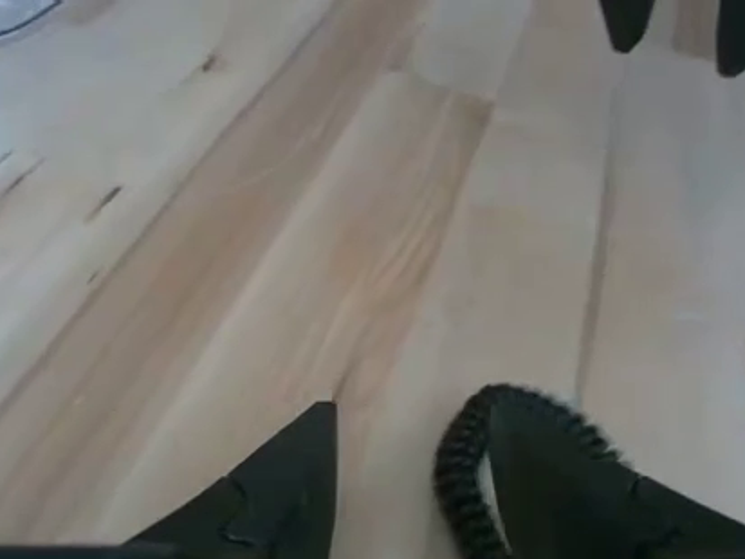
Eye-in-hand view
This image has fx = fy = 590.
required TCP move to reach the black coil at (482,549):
right 1.4cm, then down 2.8cm, then forward 0.1cm
